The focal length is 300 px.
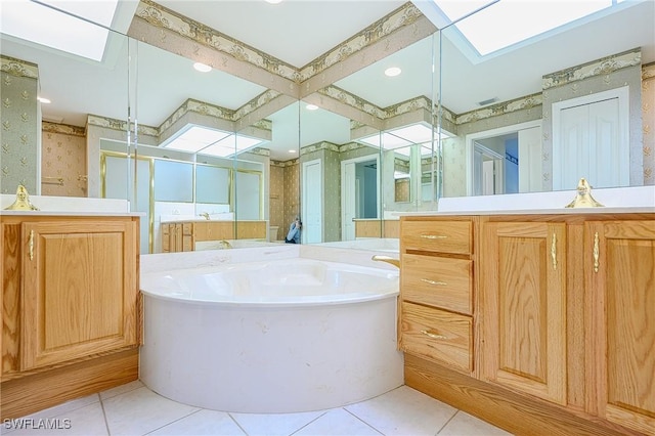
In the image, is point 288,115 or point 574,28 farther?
point 288,115

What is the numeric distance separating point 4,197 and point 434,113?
8.37 feet

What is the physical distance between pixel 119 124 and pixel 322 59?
1.77 meters

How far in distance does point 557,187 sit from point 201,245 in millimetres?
2373

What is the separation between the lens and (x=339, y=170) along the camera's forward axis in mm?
2922

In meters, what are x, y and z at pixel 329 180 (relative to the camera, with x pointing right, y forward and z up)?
(0.01, 2.97, 0.36)

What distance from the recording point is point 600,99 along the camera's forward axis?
1468 millimetres

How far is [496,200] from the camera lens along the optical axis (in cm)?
177

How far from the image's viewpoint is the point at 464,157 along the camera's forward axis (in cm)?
198

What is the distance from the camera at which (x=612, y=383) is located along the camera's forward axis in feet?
3.22

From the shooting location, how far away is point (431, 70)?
2.14 meters

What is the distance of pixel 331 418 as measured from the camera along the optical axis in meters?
1.33

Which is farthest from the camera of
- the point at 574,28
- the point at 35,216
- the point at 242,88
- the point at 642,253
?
the point at 242,88

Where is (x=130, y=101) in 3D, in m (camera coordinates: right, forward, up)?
(-1.34, 2.07, 0.79)

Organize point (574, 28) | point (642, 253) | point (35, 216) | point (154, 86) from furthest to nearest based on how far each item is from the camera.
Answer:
point (154, 86) → point (574, 28) → point (35, 216) → point (642, 253)

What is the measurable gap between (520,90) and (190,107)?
234cm

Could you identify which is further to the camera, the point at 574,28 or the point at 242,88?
the point at 242,88

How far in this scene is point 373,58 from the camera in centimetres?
246

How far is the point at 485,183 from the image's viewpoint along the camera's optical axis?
1.84 meters

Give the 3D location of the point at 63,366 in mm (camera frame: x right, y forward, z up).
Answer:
(-1248, 1442, -705)

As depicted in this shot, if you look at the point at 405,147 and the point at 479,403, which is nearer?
the point at 479,403

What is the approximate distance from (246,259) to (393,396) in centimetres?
154

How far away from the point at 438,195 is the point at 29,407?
2.43m
